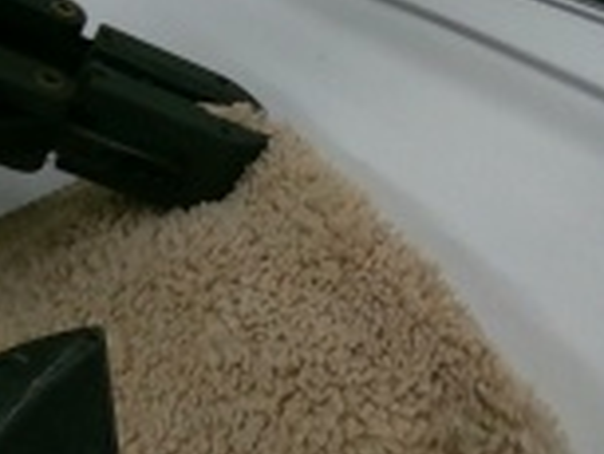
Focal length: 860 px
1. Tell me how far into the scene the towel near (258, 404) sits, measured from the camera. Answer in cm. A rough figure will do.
Roughly 15 centimetres.
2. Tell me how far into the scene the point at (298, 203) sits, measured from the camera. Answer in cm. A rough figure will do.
Roughly 18 centimetres.
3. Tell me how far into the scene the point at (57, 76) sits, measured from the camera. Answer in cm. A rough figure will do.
Roughly 17 centimetres.
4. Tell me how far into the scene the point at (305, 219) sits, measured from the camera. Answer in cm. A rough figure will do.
Roughly 18 centimetres.
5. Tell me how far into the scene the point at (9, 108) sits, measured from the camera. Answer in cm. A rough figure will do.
Roughly 17 centimetres.
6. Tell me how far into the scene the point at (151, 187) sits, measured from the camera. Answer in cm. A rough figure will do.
Roughly 19 centimetres.
